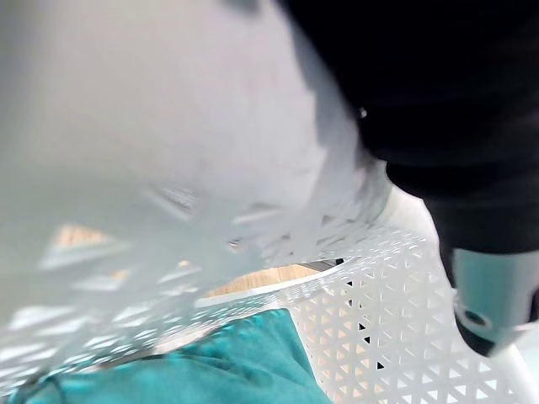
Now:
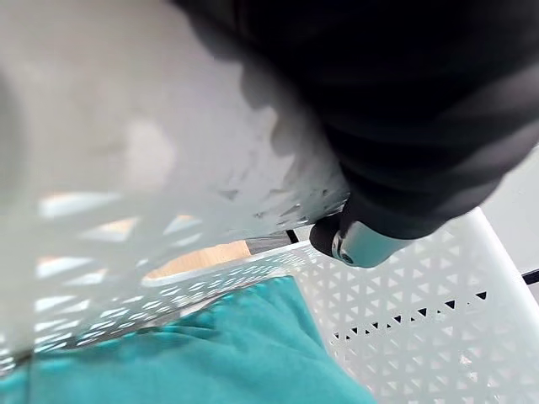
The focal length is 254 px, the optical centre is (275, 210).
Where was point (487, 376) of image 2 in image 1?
out of view
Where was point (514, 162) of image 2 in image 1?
out of view
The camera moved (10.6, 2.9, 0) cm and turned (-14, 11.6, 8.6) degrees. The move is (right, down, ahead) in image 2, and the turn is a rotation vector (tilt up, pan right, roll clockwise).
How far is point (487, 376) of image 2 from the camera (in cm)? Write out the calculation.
In image 1: out of view, so can't triangulate
Depth ~ 16.0 cm
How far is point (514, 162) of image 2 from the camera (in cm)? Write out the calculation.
In image 1: out of view, so can't triangulate
Depth ~ 5.0 cm
